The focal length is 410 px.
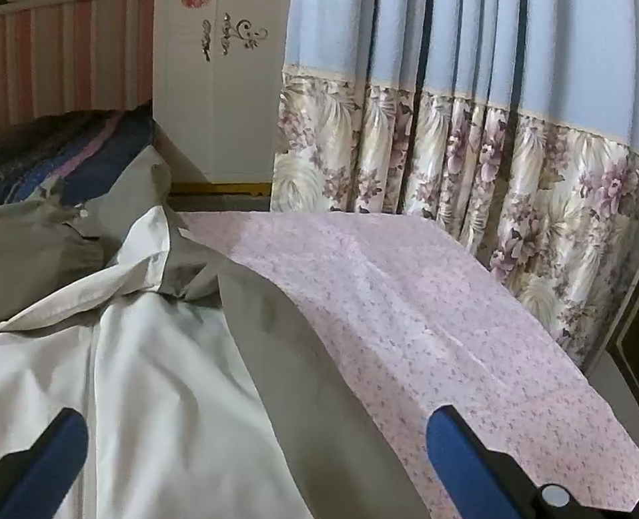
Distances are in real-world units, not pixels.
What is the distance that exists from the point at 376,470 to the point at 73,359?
0.796ft

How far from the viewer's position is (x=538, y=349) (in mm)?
413

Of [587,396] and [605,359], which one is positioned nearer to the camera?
[587,396]

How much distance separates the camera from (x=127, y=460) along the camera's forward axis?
212 millimetres

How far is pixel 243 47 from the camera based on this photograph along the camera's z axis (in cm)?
232.5

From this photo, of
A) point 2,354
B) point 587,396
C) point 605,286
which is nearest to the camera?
point 2,354

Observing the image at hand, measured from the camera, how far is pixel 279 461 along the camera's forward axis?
253 mm

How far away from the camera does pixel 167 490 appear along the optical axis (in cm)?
20.3

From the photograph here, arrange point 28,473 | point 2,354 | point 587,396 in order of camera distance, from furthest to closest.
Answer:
1. point 587,396
2. point 2,354
3. point 28,473

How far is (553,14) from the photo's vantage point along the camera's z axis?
55.7 cm

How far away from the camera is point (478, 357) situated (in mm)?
390

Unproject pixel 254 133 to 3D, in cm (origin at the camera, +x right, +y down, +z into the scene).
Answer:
(-41.1, -84.2, 261.0)

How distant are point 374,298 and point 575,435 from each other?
0.871 ft

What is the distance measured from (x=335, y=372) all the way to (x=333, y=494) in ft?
0.26

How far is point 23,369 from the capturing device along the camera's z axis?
229mm

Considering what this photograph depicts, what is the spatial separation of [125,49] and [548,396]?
10.742 feet

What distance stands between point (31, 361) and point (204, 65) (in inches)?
98.65

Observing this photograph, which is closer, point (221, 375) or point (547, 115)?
point (221, 375)

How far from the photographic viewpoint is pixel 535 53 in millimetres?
601

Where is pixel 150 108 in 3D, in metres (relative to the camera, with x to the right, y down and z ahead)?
(-1.213, -1.148, 2.716)

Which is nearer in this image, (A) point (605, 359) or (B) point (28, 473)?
(B) point (28, 473)

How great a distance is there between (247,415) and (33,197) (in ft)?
1.56

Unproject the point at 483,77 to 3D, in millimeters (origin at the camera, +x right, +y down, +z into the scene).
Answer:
(303, -324, 643)
